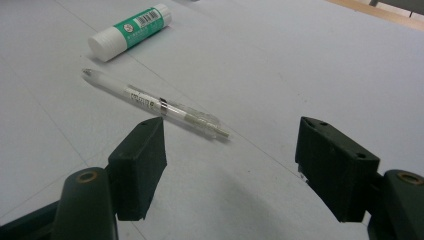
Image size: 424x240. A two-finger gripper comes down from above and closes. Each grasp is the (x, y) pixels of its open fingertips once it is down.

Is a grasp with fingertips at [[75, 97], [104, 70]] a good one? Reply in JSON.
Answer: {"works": false, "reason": "slips"}

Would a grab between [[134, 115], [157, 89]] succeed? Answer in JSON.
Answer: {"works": true}

